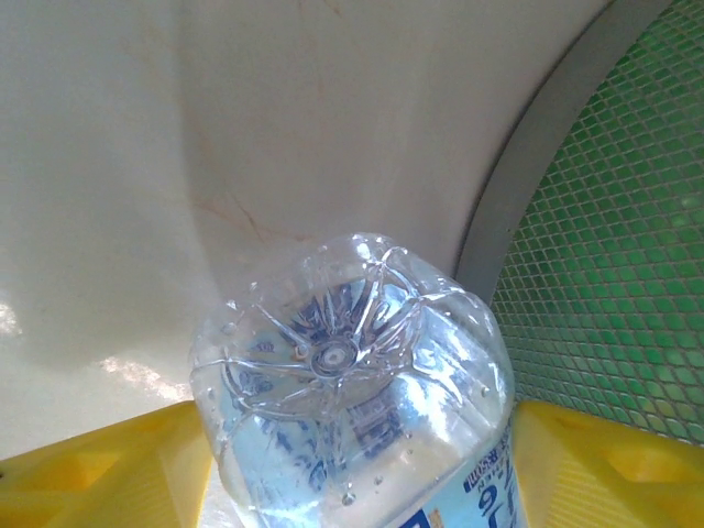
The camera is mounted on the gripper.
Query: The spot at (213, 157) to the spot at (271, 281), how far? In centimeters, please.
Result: 3.2cm
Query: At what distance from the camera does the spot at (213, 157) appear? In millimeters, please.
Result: 87mm
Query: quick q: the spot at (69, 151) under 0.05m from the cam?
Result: no
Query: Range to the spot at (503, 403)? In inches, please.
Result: 2.9in
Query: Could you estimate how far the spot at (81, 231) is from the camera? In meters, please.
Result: 0.082m
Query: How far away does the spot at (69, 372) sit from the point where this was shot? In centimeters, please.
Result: 9.4cm
